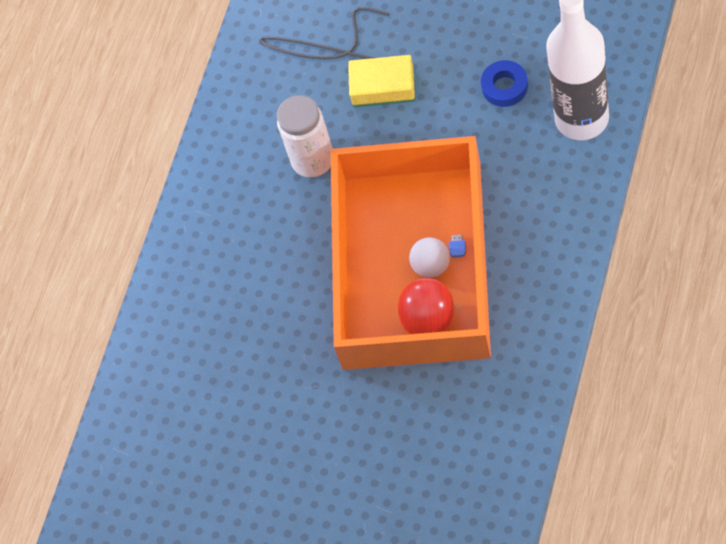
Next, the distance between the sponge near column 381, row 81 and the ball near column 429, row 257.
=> roughly 30 centimetres
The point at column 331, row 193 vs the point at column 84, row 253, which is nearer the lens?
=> the point at column 331, row 193
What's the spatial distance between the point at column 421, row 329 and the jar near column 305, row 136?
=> roughly 32 centimetres
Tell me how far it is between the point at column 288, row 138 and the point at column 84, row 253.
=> roughly 128 centimetres
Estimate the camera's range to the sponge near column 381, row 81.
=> roughly 292 centimetres
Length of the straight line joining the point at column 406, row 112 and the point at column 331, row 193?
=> roughly 20 centimetres
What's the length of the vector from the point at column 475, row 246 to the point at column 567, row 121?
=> roughly 24 centimetres
